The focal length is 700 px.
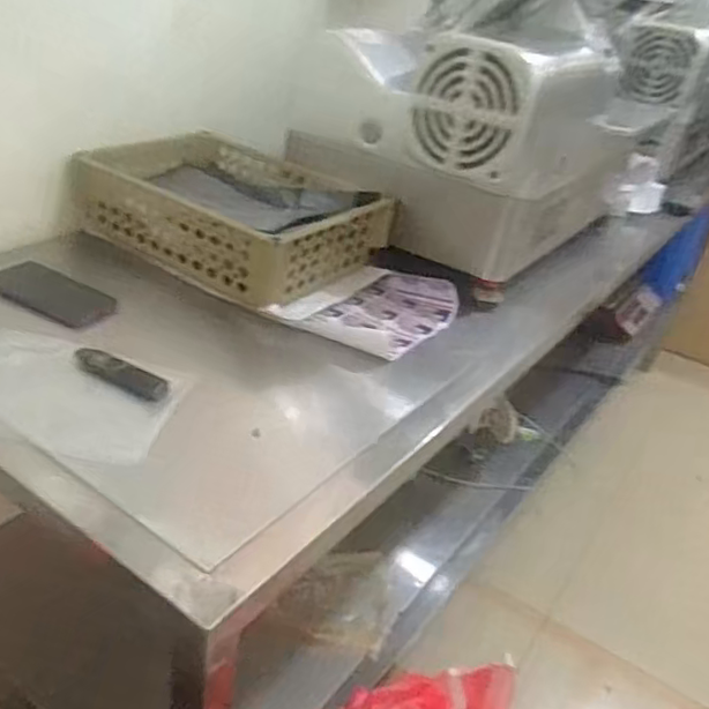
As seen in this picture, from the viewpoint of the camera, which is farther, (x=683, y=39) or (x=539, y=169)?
(x=683, y=39)

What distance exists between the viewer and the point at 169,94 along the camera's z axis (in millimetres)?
1276

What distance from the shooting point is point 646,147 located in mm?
1660

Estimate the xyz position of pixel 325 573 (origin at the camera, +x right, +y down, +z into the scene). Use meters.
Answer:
(-0.053, 0.380, 1.203)

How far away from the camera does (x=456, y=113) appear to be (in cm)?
92.0

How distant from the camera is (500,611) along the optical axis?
1650mm

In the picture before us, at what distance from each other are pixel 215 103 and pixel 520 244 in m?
0.668

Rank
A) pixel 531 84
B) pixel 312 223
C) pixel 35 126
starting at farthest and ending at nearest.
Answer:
pixel 35 126 > pixel 312 223 > pixel 531 84

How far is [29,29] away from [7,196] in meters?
0.247

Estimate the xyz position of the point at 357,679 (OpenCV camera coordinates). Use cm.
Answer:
(0.3, 50.6, 107.5)

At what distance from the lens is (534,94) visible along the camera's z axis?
872mm

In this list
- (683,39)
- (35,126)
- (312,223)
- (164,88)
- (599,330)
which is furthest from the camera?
(599,330)

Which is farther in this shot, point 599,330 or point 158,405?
point 599,330

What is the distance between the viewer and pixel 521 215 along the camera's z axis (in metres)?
1.029

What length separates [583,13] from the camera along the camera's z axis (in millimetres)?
1098

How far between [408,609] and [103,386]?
72.2 centimetres

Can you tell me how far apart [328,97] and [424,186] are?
205 mm

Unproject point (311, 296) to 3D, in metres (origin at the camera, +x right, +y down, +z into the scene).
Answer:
(-0.064, -0.082, 1.013)

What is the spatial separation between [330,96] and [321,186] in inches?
5.46

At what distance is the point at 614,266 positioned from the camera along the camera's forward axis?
1446 mm

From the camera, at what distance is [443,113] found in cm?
92.8

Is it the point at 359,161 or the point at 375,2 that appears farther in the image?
the point at 375,2

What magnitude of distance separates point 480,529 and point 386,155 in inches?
29.20
